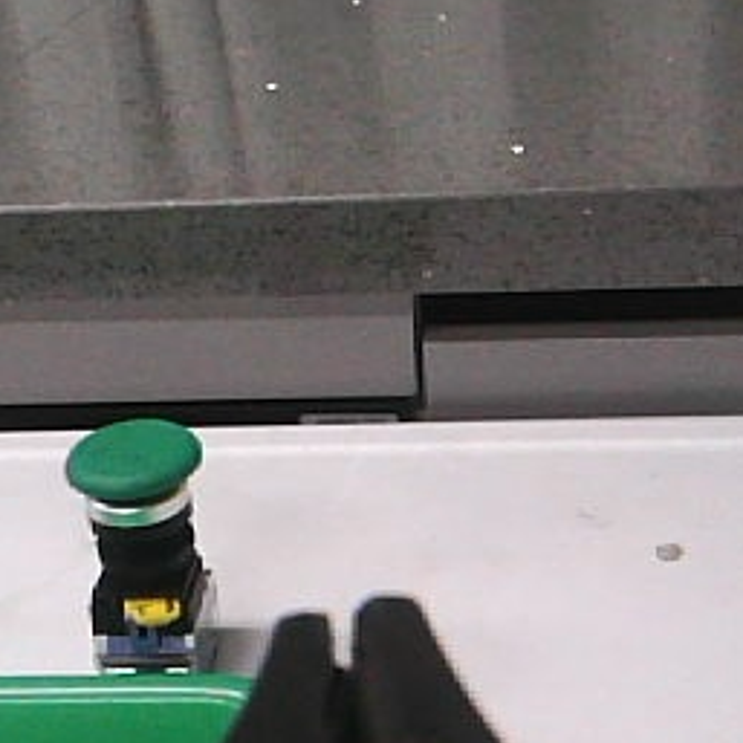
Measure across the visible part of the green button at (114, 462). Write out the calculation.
Real size ≈ 3.6 cm
Endpoints: (67, 462), (198, 462)
Size in pixels = 198 − 67 = 131 px
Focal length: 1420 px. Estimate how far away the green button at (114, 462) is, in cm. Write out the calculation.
Distance from the camera = focal length × real size ÷ size in pixels = 1420 × 3.6 ÷ 131 = 39.0 cm
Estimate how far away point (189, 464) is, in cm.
39.7
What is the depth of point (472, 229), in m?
0.520
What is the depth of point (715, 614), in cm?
44.0
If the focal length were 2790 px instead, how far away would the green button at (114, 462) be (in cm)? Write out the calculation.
Distance from the camera = focal length × real size ÷ size in pixels = 2790 × 3.6 ÷ 131 = 76.7 cm
